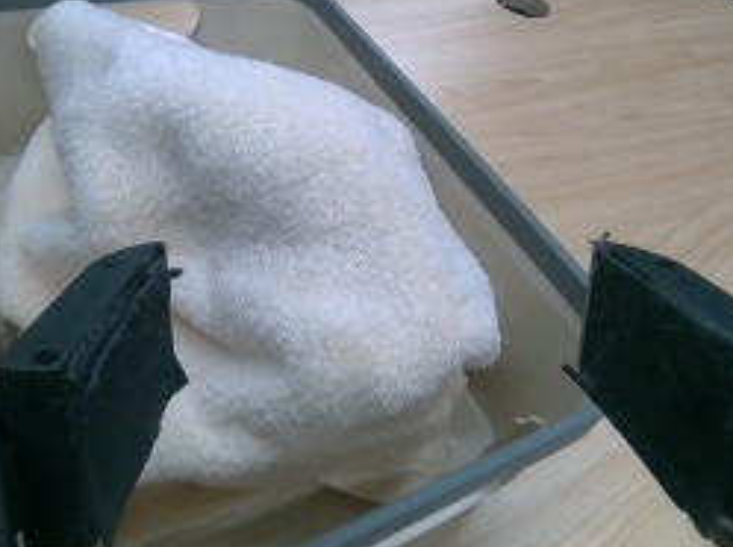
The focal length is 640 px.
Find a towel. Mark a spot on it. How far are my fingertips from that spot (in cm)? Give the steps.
Where the fingertips would meet: pixel (366, 289), depth: about 11.4 cm
Towel: pixel (278, 233), depth: about 18.0 cm
Forward = object depth - fingertip depth = 18.0 - 11.4 = 6.6 cm
Right of the fingertips: about -1.9 cm
Down from the fingertips: about -1.1 cm
Straight-line distance = sqrt(forward^2 + right^2 + down^2) = sqrt(6.6^2 + (-1.9)^2 + (-1.1)^2) = 7.0 cm
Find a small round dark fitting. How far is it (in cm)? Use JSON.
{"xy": [525, 1], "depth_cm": 55.1}
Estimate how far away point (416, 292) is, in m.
0.173
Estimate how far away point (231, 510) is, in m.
0.231
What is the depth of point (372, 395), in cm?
16.0
